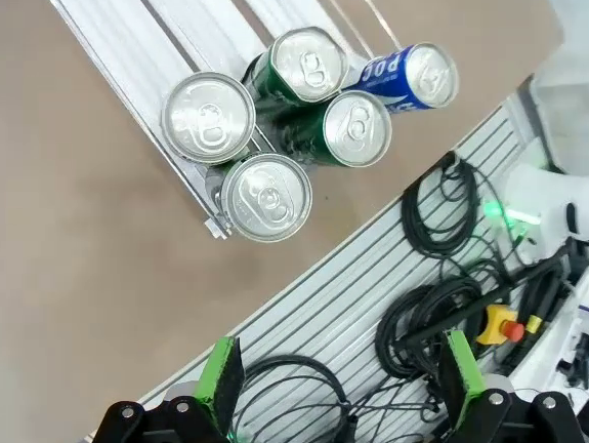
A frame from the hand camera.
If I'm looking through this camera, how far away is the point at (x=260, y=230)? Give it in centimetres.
Roughly 22.2 centimetres from the viewpoint.
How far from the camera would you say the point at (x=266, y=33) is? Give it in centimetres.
That's 33.8 centimetres.
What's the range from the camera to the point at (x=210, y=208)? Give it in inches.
The camera is 13.8 inches from the point at (x=210, y=208).
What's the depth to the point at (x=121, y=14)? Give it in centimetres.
28.9 centimetres from the camera.
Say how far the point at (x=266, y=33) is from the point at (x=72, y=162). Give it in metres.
About 0.227 metres.
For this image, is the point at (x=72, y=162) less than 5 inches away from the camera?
No
